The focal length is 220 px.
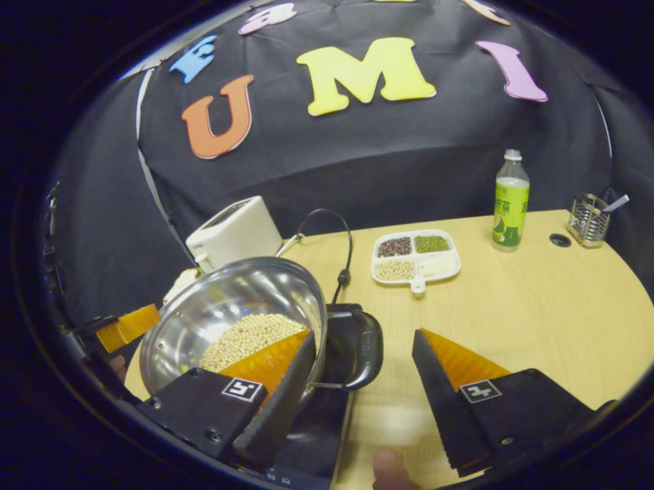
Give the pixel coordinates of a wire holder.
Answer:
(591, 218)

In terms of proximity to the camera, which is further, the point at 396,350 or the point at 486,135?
the point at 486,135

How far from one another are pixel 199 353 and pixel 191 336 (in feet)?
0.105

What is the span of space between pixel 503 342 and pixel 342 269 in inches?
12.93

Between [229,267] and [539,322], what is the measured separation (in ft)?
1.493

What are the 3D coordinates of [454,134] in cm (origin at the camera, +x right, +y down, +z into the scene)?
(33.3, -35.5, 45.7)

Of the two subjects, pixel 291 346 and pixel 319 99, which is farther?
pixel 319 99

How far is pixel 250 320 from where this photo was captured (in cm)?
27.9

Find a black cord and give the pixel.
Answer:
[350, 252]

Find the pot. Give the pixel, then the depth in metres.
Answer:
(233,299), 0.299 metres

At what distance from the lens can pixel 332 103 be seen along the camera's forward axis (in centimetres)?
49.7

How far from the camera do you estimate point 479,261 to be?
327 mm

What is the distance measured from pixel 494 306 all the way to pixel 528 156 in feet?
1.884

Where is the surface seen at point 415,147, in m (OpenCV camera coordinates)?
(0.231, -0.309, 0.512)

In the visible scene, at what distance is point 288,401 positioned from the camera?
0.254ft

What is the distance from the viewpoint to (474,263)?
1.076 feet

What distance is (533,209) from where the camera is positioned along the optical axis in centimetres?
47.5

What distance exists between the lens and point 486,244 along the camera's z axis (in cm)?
35.9

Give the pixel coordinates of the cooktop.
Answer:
(328, 408)

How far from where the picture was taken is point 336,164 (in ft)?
1.954

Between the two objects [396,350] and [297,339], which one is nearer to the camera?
[297,339]

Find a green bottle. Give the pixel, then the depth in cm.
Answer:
[510, 201], 26.5 cm
